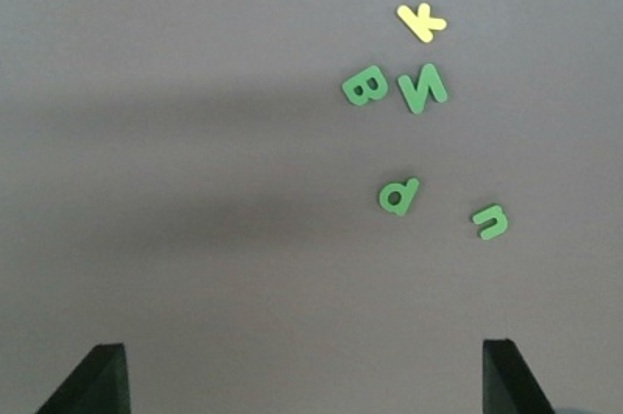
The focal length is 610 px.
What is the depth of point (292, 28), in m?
0.455
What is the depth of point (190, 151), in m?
0.472
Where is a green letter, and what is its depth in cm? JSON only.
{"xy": [430, 84], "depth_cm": 45.5}
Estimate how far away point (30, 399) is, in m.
0.512
